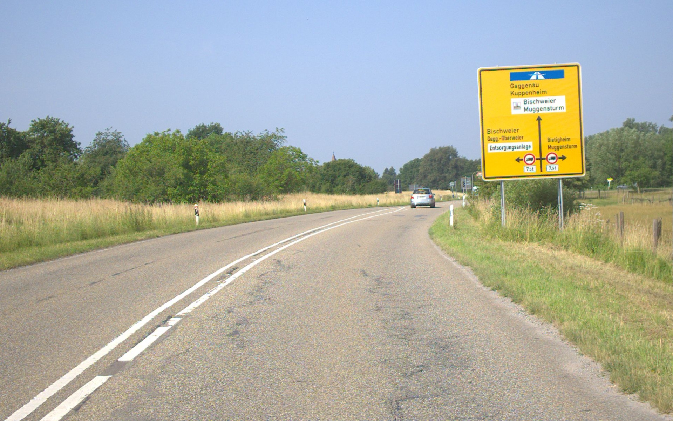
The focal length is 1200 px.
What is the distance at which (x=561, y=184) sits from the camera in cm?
3991

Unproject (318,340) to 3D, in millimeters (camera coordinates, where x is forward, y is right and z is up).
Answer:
(11740, -152, -1304)

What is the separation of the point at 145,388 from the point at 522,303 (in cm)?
682

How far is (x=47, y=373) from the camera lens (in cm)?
984

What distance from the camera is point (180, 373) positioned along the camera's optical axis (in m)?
9.88

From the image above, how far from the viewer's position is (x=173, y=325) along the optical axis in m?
13.1

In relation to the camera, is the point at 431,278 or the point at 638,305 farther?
the point at 431,278

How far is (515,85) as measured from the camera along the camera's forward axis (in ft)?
120

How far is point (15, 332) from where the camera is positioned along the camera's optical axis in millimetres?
12570

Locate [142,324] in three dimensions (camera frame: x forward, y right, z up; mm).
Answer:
(13150, -2100, -1288)

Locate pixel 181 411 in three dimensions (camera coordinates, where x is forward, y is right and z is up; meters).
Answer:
(8.18, -1.04, -1.38)

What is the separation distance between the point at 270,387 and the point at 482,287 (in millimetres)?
8910

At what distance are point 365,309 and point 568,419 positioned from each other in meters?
7.05

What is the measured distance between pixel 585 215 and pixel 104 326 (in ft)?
93.4

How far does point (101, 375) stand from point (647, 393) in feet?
14.0

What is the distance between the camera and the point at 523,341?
37.9 feet

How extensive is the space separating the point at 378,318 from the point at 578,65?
24256 mm

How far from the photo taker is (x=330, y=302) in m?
15.5

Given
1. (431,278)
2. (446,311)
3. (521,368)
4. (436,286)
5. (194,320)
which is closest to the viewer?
(521,368)

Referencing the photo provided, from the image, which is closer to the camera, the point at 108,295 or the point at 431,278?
the point at 108,295

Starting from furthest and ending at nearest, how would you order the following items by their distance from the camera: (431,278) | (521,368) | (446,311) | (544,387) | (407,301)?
(431,278) → (407,301) → (446,311) → (521,368) → (544,387)

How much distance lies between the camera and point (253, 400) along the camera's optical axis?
8613mm

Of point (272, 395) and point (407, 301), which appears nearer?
point (272, 395)
